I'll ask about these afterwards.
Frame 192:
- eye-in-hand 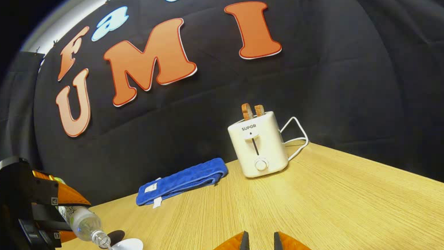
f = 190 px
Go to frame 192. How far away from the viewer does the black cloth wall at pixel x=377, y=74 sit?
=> The camera is 467 millimetres from the black cloth wall at pixel x=377, y=74.
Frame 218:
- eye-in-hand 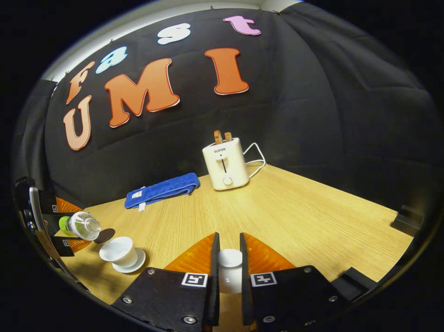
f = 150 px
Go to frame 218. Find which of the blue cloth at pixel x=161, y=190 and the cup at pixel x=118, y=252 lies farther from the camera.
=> It's the blue cloth.
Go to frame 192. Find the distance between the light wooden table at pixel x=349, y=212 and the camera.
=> Depth: 165 millimetres.
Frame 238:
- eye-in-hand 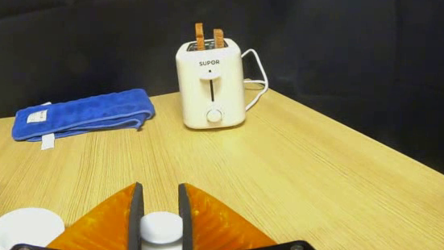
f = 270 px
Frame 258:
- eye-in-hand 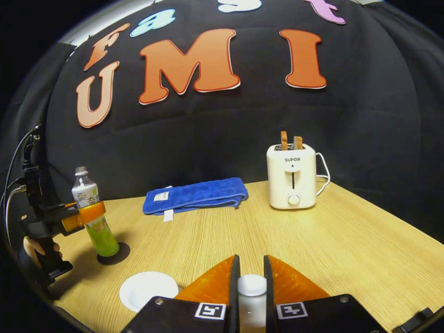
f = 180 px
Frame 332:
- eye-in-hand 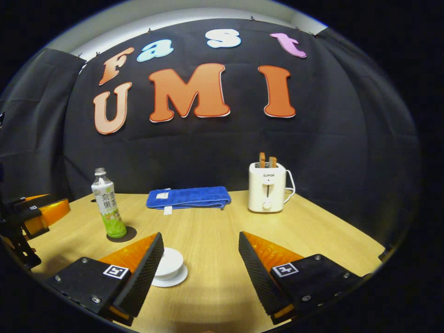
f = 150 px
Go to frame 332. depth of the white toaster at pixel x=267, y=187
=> The white toaster at pixel x=267, y=187 sits about 442 millimetres away.
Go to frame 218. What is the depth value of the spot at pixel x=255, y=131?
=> I'd say 694 millimetres.
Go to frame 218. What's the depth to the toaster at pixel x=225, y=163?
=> The depth is 446 millimetres.
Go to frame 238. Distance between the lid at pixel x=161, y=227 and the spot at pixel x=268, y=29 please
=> 701 millimetres or so.
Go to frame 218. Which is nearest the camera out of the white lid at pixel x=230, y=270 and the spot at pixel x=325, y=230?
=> I'd say the white lid at pixel x=230, y=270.
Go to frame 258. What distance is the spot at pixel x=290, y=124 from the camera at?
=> Depth: 582 millimetres.
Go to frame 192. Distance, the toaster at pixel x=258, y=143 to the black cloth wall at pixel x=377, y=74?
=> roughly 545 millimetres
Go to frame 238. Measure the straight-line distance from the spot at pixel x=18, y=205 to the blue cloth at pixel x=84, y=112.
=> Around 343 millimetres, point to point.
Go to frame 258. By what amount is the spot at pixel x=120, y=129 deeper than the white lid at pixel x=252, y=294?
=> It's 531 millimetres farther away.
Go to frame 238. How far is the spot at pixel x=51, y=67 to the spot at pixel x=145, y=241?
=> Around 653 millimetres.
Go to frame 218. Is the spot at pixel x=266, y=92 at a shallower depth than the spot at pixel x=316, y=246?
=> No.
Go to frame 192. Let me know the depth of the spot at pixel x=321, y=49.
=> 614 millimetres.
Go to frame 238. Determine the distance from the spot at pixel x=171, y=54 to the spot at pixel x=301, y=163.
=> Roughly 470 millimetres in a straight line.
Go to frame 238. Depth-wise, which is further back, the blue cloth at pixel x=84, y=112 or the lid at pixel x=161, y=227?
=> The more distant is the blue cloth.
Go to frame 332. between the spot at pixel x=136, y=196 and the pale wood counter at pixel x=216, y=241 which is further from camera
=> I'd go with the spot at pixel x=136, y=196.
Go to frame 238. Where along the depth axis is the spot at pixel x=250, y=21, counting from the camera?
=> Roughly 661 millimetres.
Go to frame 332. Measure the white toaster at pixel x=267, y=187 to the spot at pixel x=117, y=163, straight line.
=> About 741 millimetres, straight-line.
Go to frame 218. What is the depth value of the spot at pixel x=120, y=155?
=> Depth: 606 millimetres.
